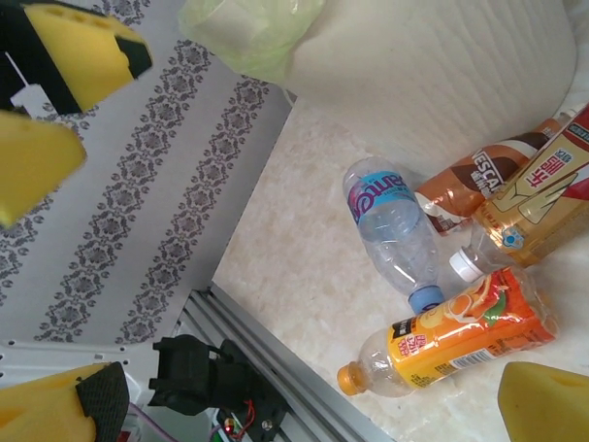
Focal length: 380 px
If a vertical line through the gripper splits the frame and I delete the piece holding the orange bottle at (499, 318), is it the right or left piece that gets deleted? right
Which direction in the camera image, left or right, would you advise sending the gripper so it ends up nearer the white cap at (460, 261)? right
In a per-half count of items, which half's total, right or left, does the white cap at (460, 261) add to? right
Hooking the orange bottle at (499, 318) and towing it rightward across the picture would take it which way, toward the centre or away from the centre? away from the centre
